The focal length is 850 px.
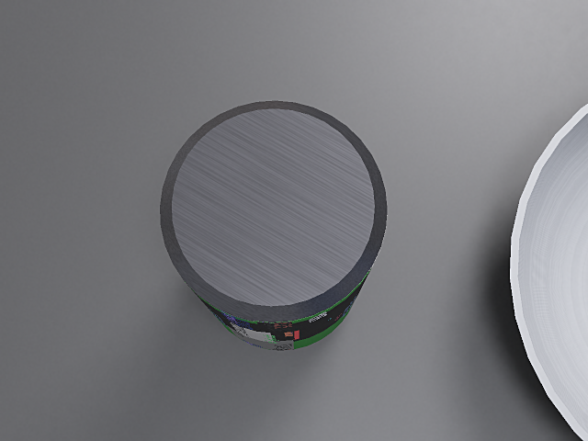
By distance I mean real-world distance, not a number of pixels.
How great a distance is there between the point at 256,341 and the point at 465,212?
112 millimetres

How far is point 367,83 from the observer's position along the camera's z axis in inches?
14.96

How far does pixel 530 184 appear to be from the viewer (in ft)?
1.07

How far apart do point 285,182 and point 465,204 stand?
0.15 meters

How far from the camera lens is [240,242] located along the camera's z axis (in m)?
0.24

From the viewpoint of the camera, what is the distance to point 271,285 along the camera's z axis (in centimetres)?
23.7

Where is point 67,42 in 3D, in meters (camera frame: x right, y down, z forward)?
(-0.103, -0.081, 0.385)

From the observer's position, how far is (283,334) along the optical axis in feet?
0.92

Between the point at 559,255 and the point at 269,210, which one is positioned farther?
the point at 559,255

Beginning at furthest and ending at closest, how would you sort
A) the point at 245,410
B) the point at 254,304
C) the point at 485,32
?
the point at 485,32
the point at 245,410
the point at 254,304

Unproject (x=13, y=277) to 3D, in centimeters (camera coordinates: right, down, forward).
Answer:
(-11.9, 2.4, 36.2)

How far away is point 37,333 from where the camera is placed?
0.36 meters

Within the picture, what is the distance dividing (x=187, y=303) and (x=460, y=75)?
0.16 meters

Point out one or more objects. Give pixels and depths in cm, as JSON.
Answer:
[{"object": "can", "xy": [275, 220], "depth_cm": 24.1}]

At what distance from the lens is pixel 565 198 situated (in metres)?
0.35

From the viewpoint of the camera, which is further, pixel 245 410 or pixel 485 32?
pixel 485 32

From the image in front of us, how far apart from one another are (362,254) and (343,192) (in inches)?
0.74

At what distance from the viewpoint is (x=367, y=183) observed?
0.799ft
